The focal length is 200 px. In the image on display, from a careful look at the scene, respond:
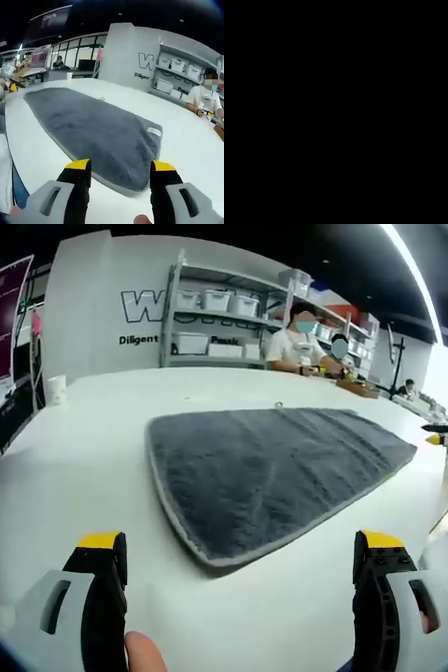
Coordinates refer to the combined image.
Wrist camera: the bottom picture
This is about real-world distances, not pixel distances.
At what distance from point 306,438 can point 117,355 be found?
262.8 cm

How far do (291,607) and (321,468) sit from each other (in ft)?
0.723

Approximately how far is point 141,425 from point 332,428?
0.444 meters

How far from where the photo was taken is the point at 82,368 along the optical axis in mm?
1927

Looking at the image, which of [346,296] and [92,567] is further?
[346,296]

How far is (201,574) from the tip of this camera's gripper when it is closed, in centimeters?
6.6

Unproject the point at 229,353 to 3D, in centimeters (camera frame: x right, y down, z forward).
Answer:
(5.2, -123.6, 240.7)

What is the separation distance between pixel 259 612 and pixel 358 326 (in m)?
5.470

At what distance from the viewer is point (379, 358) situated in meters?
3.999

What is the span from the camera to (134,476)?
9.58 inches

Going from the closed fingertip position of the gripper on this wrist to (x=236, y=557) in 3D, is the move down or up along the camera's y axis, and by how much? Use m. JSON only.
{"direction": "down", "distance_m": 0.044}

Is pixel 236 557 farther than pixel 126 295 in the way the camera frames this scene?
No

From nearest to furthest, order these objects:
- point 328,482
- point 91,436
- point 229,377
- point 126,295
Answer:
point 328,482, point 91,436, point 229,377, point 126,295

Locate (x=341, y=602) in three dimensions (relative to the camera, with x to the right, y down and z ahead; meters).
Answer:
(0.101, 0.139, 0.112)

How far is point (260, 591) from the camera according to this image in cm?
13.2

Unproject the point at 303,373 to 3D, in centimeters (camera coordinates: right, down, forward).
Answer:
(59.7, -56.5, 133.9)

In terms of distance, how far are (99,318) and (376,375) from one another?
650.0 cm

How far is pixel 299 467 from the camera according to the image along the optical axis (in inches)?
11.24

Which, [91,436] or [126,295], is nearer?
[91,436]

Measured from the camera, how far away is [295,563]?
0.155m

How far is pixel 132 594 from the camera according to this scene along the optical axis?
0.115 meters

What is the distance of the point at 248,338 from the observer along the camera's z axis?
2679 millimetres

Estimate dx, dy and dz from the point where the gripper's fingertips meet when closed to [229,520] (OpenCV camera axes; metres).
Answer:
(-0.001, 0.023, 0.064)

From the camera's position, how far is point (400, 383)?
3.529m

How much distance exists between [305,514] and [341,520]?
5.3cm

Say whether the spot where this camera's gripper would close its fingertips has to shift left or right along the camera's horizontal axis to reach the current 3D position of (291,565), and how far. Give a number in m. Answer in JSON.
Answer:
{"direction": "right", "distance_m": 0.055}

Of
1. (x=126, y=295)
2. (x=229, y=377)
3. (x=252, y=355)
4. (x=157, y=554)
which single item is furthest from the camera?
(x=252, y=355)
